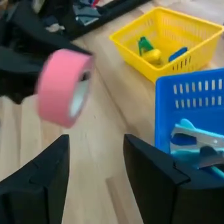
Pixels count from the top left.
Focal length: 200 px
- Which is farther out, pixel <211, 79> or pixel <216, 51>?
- pixel <216, 51>
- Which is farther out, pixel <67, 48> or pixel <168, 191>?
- pixel <67, 48>
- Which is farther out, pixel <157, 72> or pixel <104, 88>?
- pixel <104, 88>
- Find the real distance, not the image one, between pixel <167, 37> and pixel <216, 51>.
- 9.0 cm
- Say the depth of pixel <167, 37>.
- 40.1 cm
